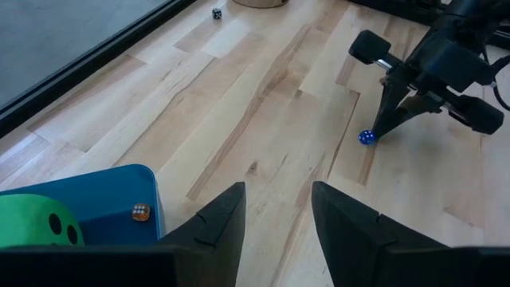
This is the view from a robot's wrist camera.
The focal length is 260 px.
### Which way is the small orange die at (x=140, y=214) from the gripper, left or right?
Left

### How much further along its pointing direction must the tool tip go to reach the level of the small orange die at (x=140, y=214)? Report lengths in inches. A rough figure will do.
5 inches

### Along the gripper frame's vertical axis, how far is the small orange die at (x=140, y=214) from where the gripper points? Report lengths in inches. A rough figure will do.
4 inches down

